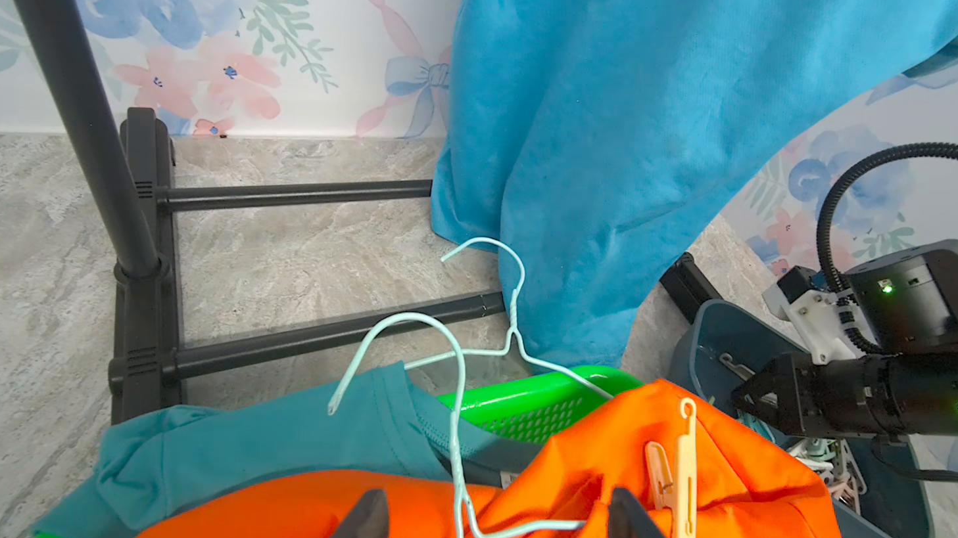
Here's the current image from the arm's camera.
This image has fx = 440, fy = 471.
The z-distance from the camera to the white clothespin at x=672, y=491 is 252 mm.
Measured left/right from the fingertips, the white clothespin at x=672, y=491 sits 99 mm right.
